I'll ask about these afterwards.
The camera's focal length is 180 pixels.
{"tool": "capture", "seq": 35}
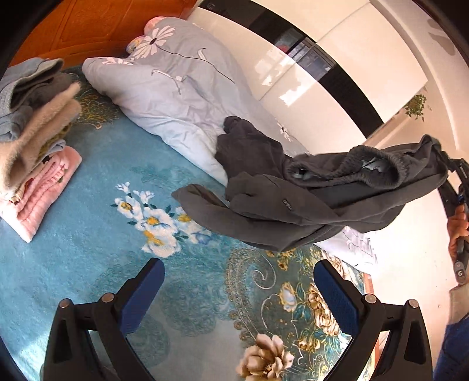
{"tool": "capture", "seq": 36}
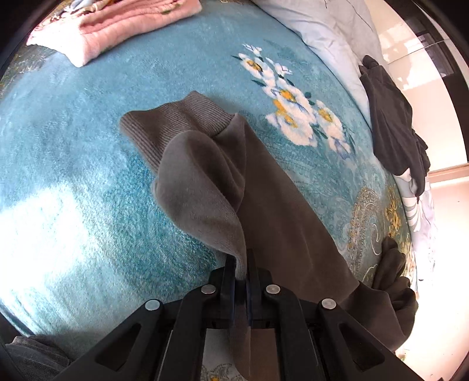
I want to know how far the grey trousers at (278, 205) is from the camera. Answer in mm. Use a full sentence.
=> From where the picture was taken, the grey trousers at (278, 205) are about 164 mm away.
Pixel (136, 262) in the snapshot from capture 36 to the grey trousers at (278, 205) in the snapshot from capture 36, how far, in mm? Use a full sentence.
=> Going straight from pixel (136, 262) in the snapshot from capture 36 to the grey trousers at (278, 205) in the snapshot from capture 36 covers 129 mm.
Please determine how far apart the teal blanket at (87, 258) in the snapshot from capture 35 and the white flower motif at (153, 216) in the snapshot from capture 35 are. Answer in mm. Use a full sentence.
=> The distance separating the teal blanket at (87, 258) in the snapshot from capture 35 and the white flower motif at (153, 216) in the snapshot from capture 35 is roughly 160 mm.
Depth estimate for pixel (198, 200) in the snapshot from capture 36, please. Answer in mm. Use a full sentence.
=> Pixel (198, 200) in the snapshot from capture 36 sits 99 mm from the camera.
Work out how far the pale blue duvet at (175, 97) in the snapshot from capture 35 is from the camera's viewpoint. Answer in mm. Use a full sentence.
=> Measured from the camera, the pale blue duvet at (175, 97) in the snapshot from capture 35 is 441 mm away.
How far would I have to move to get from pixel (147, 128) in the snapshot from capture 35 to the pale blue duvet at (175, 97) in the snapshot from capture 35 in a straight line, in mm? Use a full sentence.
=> A straight line from pixel (147, 128) in the snapshot from capture 35 to the pale blue duvet at (175, 97) in the snapshot from capture 35 would be 124 mm long.
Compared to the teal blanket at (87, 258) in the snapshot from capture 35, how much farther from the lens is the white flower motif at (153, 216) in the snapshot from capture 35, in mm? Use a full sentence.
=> Depth-wise, the white flower motif at (153, 216) in the snapshot from capture 35 exceeds the teal blanket at (87, 258) in the snapshot from capture 35 by 124 mm.
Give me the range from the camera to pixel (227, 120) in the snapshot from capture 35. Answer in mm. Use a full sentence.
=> Seen from the camera, pixel (227, 120) in the snapshot from capture 35 lies at a depth of 603 mm.
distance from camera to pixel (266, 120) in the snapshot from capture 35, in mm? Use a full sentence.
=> The estimated depth of pixel (266, 120) in the snapshot from capture 35 from the camera is 985 mm.
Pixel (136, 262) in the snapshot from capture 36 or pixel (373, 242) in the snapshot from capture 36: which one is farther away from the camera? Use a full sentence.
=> As for pixel (136, 262) in the snapshot from capture 36 and pixel (373, 242) in the snapshot from capture 36, the farther away is pixel (373, 242) in the snapshot from capture 36.
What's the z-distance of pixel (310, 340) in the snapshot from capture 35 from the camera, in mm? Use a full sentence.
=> The distance between the camera and pixel (310, 340) in the snapshot from capture 35 comes out to 369 mm.
